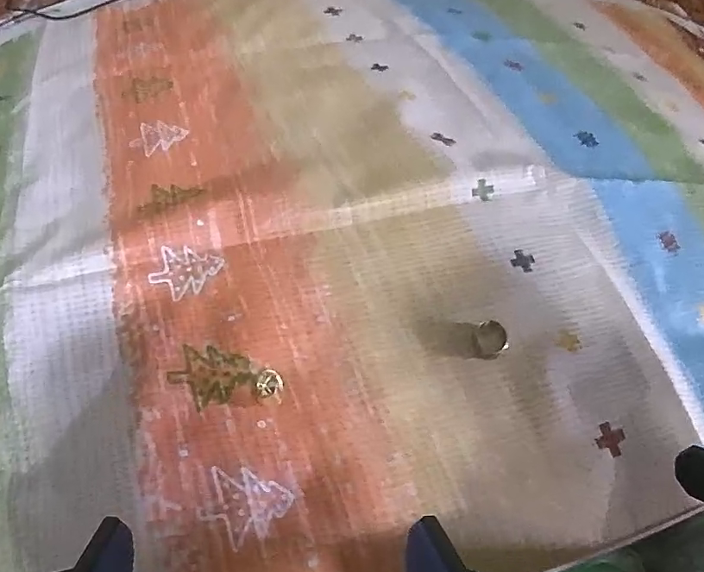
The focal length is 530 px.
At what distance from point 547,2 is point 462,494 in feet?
2.193

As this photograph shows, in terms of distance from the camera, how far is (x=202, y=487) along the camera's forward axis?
0.207 metres

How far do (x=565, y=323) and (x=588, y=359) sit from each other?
25 millimetres

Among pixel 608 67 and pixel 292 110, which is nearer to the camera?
pixel 292 110

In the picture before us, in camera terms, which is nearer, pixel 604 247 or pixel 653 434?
pixel 653 434

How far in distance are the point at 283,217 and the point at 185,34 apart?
0.879 ft

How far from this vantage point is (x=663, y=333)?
0.973 feet

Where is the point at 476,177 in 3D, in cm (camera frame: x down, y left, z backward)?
(-7.5, -8.4, -34.7)

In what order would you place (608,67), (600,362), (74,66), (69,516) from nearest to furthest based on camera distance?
(69,516) → (600,362) → (74,66) → (608,67)

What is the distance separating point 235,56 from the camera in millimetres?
427

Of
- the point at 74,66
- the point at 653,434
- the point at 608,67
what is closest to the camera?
the point at 653,434

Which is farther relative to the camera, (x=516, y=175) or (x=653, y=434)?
(x=516, y=175)

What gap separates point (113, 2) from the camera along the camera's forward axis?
0.502 metres

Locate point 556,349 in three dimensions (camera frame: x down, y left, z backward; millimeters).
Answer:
(31, -114, -279)

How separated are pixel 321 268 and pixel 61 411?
0.157 metres

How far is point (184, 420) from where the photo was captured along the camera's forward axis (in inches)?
8.94

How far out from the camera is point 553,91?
0.452 m

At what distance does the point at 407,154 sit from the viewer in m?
0.357

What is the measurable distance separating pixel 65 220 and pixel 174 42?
0.234 metres

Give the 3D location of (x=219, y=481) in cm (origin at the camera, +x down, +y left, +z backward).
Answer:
(8.3, 5.6, -21.0)

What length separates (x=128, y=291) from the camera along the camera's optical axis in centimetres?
27.0

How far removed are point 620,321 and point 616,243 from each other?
0.064m

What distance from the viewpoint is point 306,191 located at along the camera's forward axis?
327 mm
